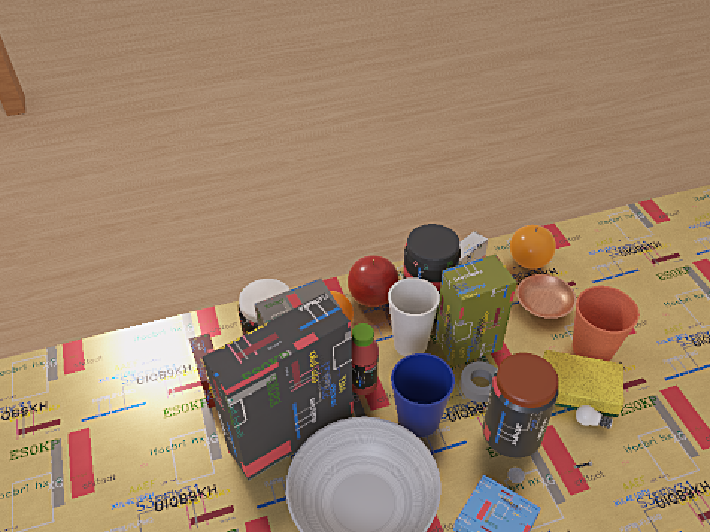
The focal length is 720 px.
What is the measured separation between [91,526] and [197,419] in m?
0.189

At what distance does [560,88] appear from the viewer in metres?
2.689

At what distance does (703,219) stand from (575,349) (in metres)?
0.419

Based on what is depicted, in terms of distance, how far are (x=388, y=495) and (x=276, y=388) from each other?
0.716 ft

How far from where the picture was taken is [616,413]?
100.7 centimetres

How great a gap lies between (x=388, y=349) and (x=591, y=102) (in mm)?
1875

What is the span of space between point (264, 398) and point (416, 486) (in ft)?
0.773

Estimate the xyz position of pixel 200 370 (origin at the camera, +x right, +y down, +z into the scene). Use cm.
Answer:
(-21.3, 14.4, 100.1)

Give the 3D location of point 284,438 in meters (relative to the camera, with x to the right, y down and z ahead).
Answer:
(-0.092, 0.226, 0.945)

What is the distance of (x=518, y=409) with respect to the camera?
2.916 ft

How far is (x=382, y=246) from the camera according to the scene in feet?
6.964

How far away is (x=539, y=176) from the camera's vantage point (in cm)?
233.6

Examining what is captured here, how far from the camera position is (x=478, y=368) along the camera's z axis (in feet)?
3.454

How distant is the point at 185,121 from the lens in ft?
8.417

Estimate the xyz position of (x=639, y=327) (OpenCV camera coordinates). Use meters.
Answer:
(0.448, 0.096, 1.126)

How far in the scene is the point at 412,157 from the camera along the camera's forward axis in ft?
7.916

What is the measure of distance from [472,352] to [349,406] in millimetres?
206

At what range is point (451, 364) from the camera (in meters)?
1.080
